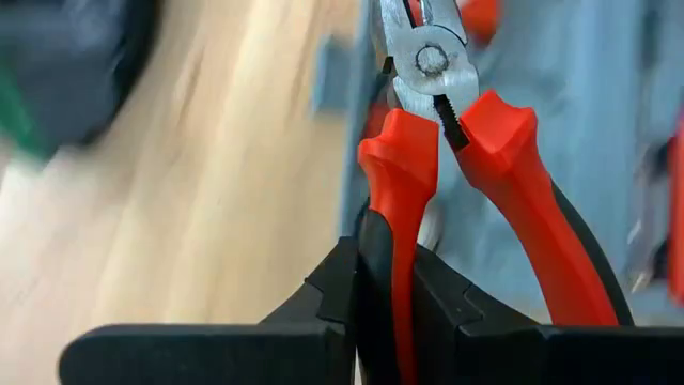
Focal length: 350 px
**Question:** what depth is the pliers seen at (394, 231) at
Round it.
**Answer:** 0.08 metres.

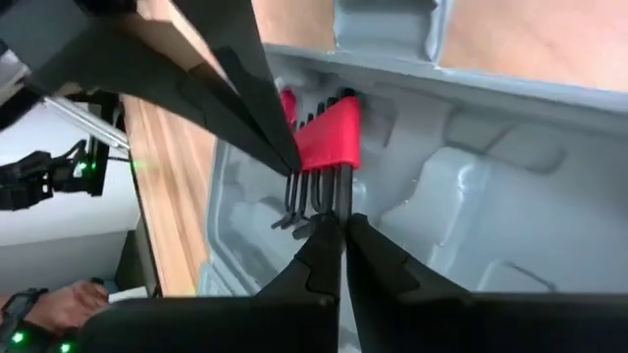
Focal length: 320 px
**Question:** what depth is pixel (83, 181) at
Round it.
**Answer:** 0.61 metres.

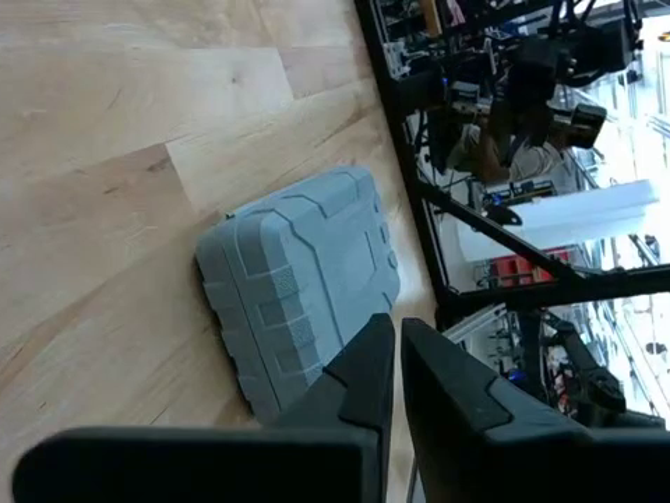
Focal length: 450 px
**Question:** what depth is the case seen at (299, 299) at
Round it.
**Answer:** 0.22 metres.

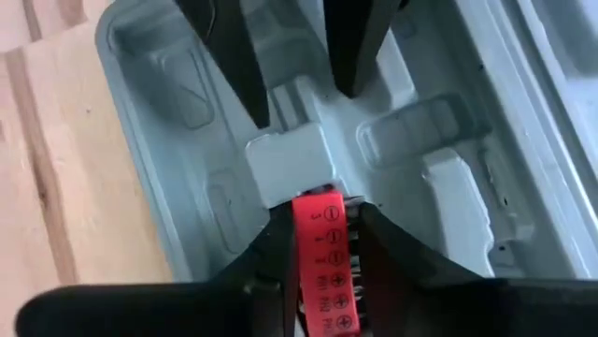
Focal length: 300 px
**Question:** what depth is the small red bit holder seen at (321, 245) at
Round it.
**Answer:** 0.10 metres.

